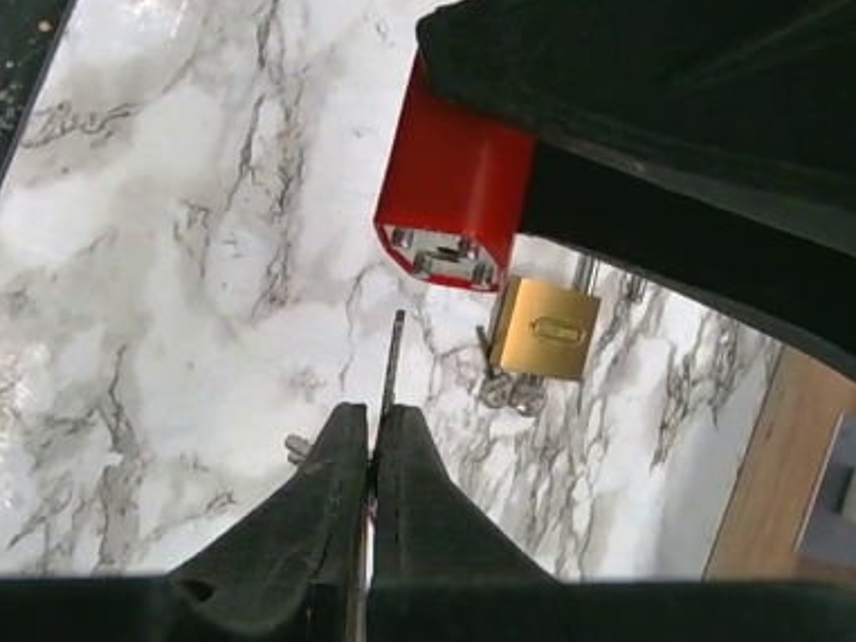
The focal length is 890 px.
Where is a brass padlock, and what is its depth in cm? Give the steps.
Position in the image: (544, 322)
Edge pixels: (533, 372), (553, 283)
Span in the image = √((553 - 533)² + (372 - 283)²) = 91 px
Real span ≈ 4.5 cm
Depth = focal length · real span / span in the image = 890 · 4.5 / 91 = 44.0 cm
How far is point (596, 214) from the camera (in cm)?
14.9
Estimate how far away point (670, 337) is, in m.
0.504
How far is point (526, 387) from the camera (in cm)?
44.7
